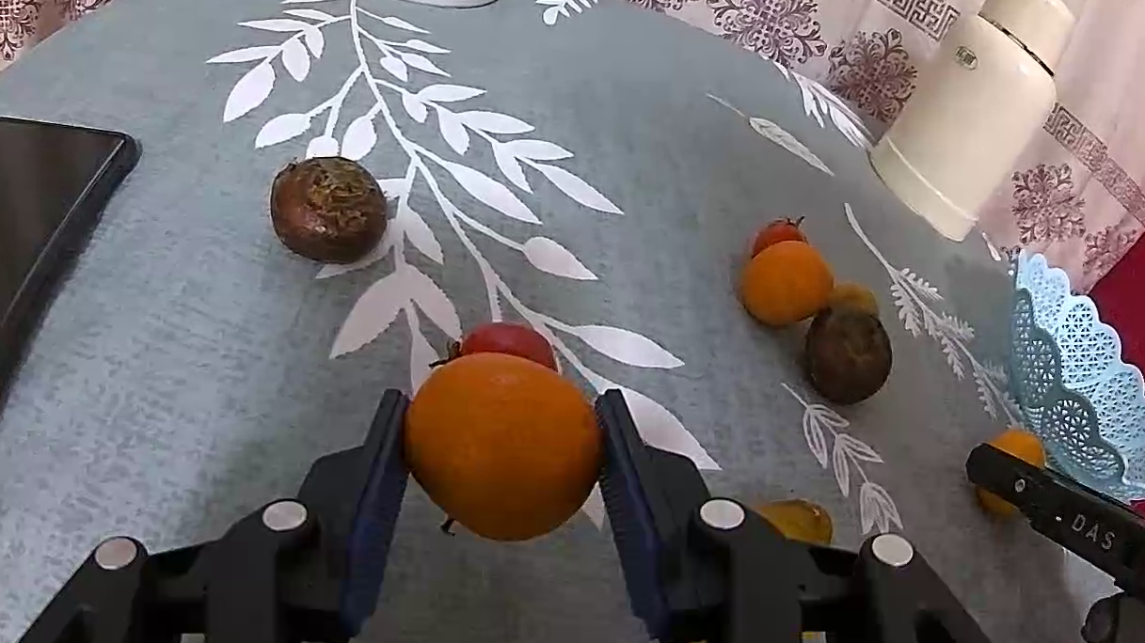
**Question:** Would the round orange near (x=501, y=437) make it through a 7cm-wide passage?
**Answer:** Yes

